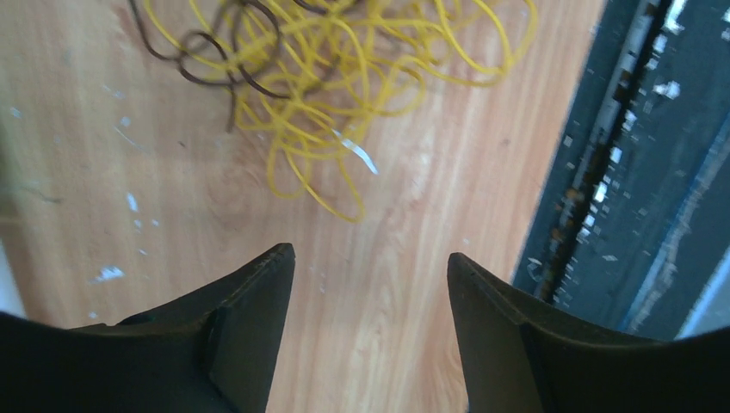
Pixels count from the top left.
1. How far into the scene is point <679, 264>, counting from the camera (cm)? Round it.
About 25 cm.
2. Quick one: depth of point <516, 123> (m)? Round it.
About 0.19 m.
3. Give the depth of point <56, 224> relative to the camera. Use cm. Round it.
About 17 cm.
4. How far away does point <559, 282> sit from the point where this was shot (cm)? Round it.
About 25 cm.
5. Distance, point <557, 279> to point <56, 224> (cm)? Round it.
About 28 cm.
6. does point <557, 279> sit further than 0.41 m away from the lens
Nope.
